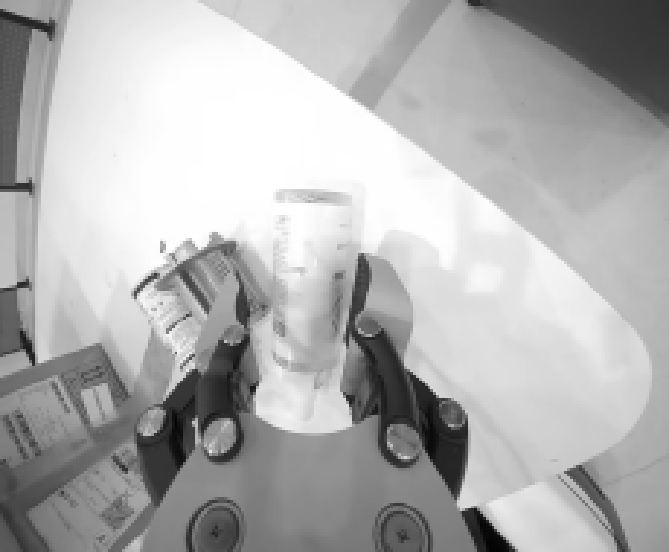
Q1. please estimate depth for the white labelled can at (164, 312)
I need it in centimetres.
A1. About 16.9 centimeters.

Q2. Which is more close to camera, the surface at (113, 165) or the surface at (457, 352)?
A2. The surface at (457, 352) is nearer.

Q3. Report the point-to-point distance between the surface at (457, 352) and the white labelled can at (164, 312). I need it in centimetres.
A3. Estimated: 17.9 centimeters.

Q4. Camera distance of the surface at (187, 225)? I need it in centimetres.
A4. 20.6 centimeters from the camera.

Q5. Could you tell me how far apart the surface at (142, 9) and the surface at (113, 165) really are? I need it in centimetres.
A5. I get 13.8 centimeters.

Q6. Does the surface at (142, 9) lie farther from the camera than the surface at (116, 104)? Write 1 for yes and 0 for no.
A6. 0

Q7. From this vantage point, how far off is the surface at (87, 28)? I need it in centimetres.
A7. Roughly 22.7 centimeters.

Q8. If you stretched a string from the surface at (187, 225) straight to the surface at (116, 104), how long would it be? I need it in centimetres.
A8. About 14.1 centimeters apart.

